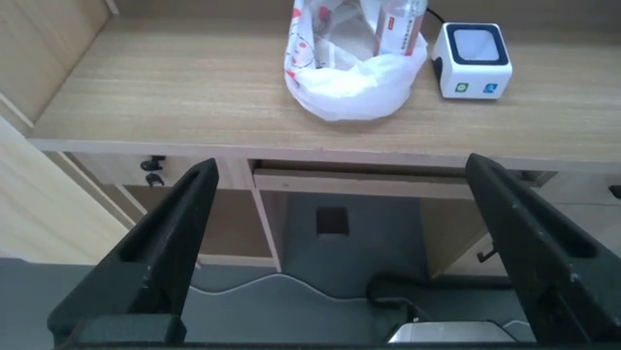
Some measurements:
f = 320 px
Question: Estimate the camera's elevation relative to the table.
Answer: 35.8 cm.

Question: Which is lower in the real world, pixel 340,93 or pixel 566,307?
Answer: Pixel 340,93.

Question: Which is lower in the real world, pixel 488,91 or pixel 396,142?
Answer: Pixel 396,142.

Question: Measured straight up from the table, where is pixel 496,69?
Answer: 5.5 cm.

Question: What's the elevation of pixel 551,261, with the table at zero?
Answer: 28.0 cm.

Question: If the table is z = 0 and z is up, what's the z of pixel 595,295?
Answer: 28.8 cm.

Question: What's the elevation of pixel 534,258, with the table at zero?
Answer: 27.4 cm.

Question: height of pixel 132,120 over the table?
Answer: 0.0 cm.

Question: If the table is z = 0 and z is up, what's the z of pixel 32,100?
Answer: 1.5 cm.

